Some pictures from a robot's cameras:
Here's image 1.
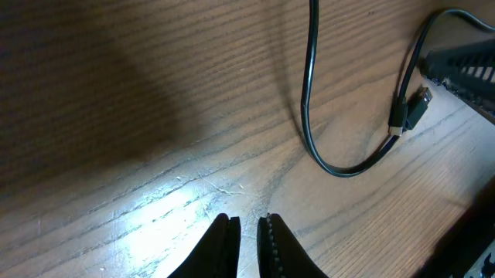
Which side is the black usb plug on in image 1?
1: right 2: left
1: right
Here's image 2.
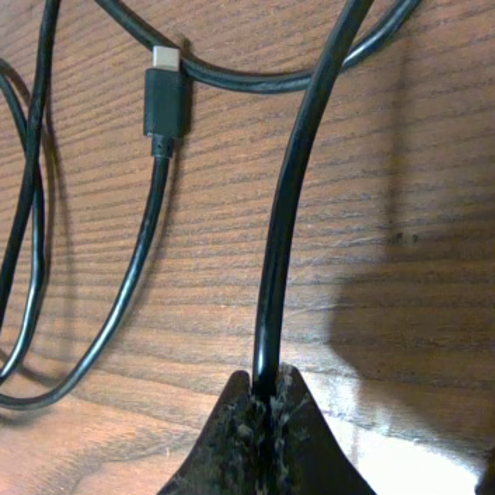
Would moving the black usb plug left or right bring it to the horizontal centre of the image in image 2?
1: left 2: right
2: right
